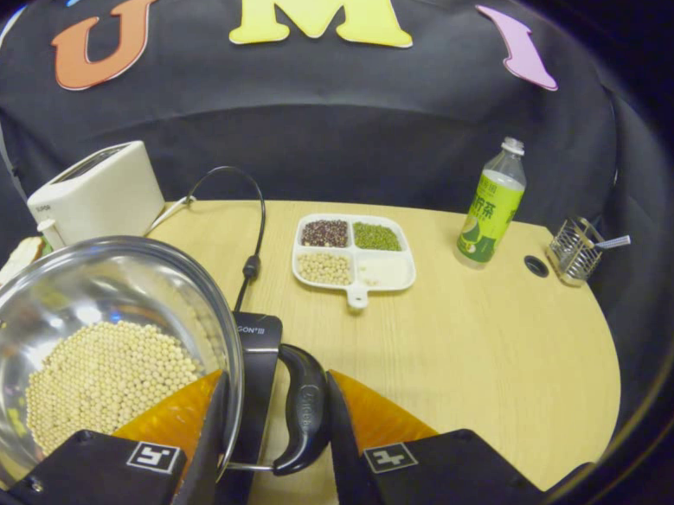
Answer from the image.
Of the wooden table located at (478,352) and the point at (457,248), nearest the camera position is the wooden table located at (478,352).
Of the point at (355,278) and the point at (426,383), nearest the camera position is the point at (426,383).
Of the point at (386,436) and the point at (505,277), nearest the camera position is the point at (386,436).
